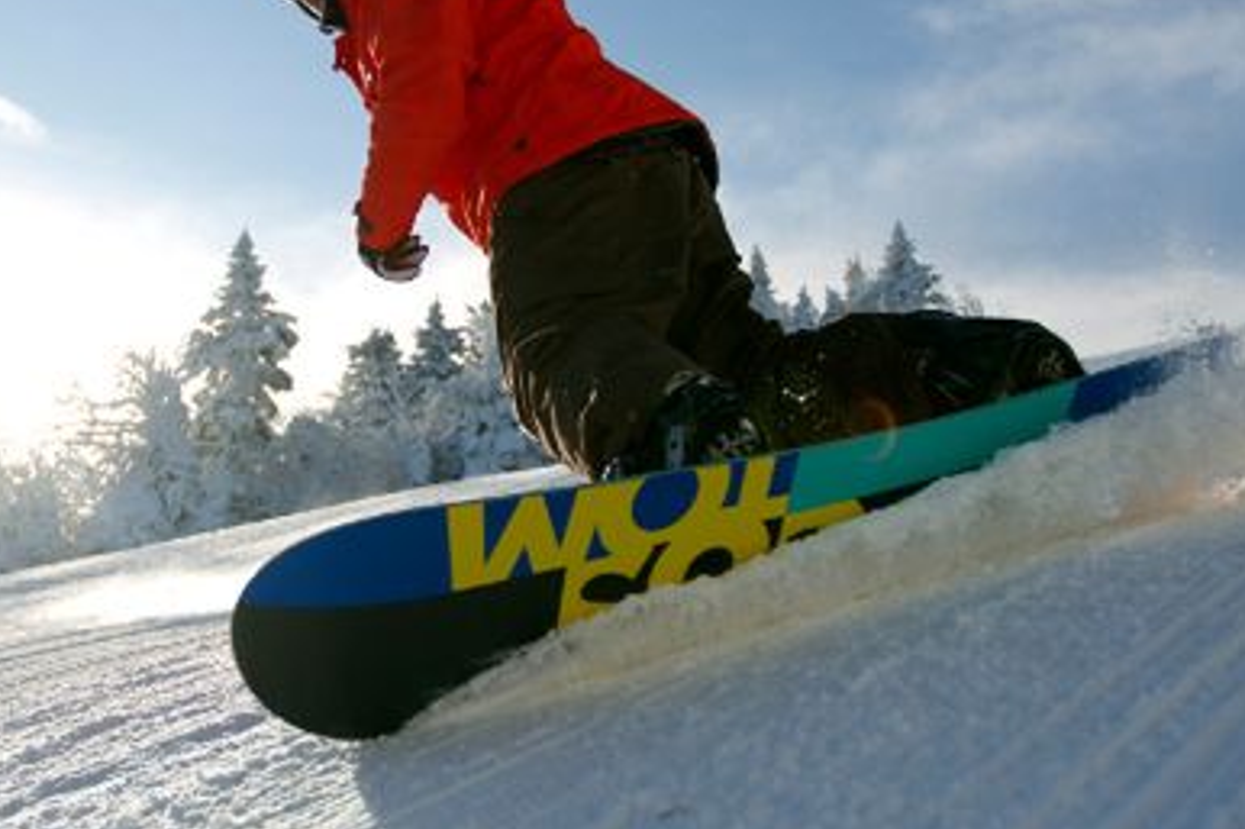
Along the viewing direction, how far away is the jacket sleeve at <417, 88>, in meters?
2.313

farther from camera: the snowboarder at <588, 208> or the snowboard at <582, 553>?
snowboarder

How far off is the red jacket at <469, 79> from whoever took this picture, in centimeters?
246.0

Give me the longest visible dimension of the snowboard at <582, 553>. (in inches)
50.3

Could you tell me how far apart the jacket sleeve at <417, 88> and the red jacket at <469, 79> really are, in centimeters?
17.7

